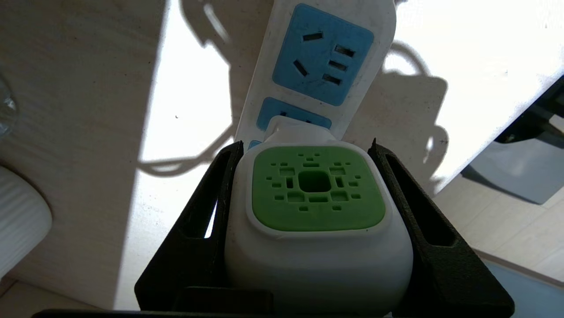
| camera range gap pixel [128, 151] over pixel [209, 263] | 13.0 cm |
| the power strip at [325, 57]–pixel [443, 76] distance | 5.9 cm |
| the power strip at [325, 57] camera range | 12.6 cm |
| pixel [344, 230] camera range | 7.1 cm |
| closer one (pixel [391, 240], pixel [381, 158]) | pixel [391, 240] |
